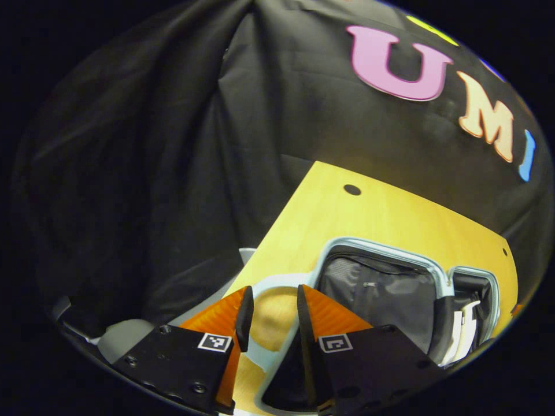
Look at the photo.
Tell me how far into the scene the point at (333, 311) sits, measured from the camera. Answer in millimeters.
Close to 92 millimeters.
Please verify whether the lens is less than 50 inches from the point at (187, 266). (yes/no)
yes
